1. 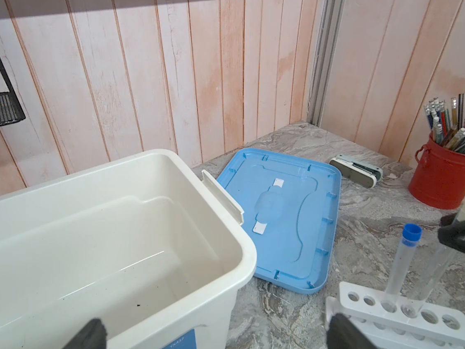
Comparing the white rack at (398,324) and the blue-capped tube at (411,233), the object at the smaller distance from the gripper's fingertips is the blue-capped tube.
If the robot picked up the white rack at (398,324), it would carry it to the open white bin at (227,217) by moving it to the left in the frame.
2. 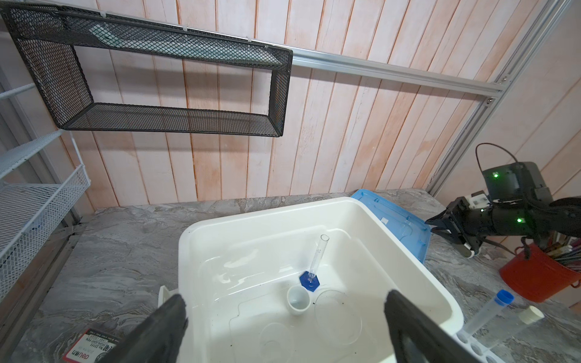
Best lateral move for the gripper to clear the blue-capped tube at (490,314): left.
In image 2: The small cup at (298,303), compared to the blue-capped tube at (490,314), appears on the left side in the image.
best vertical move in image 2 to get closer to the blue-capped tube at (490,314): down
